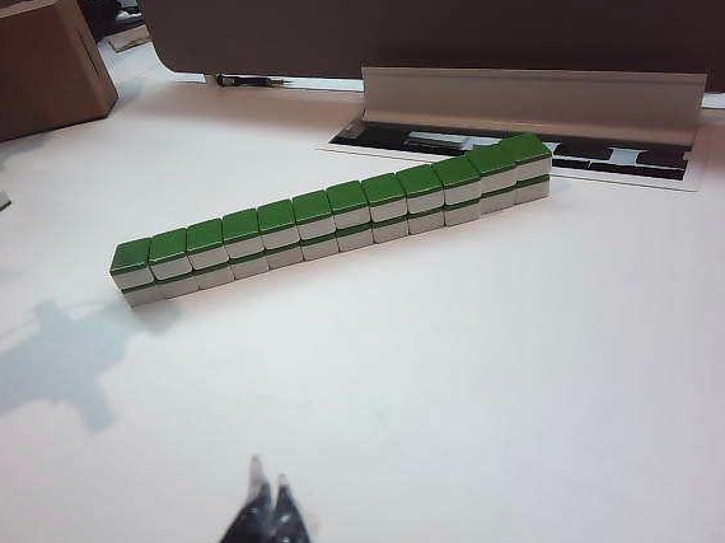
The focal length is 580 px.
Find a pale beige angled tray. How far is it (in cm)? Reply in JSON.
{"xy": [528, 90], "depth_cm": 61.5}
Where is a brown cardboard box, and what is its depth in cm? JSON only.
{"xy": [32, 65], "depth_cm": 86.0}
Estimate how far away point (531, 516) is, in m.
0.309
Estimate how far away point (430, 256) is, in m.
0.494
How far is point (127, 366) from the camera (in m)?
0.464
